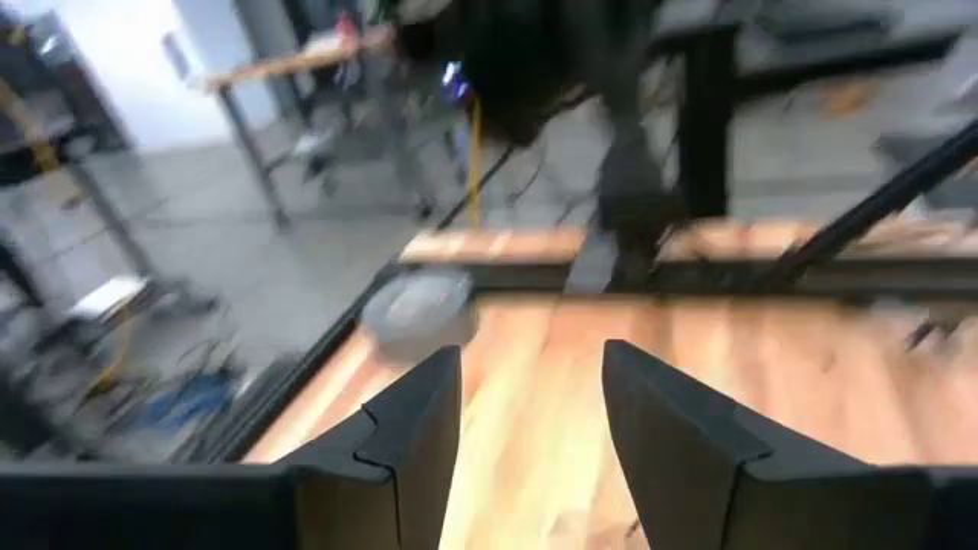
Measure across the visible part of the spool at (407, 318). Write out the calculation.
Physical span ≈ 12.6 cm
Edge pixels: (372, 333), (473, 293)
Span in the image = √((473 - 372)² + (333 - 293)²) = 109 px
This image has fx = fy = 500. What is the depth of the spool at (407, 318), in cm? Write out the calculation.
Depth = focal length · physical span / span in the image = 500 · 12.6 / 109 = 57.8 cm
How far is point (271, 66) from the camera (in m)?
2.591
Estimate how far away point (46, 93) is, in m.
1.966
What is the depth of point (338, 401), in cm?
55.3
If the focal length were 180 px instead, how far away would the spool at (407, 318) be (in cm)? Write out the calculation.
Depth = focal length · physical span / span in the image = 180 · 12.6 / 109 = 20.8 cm
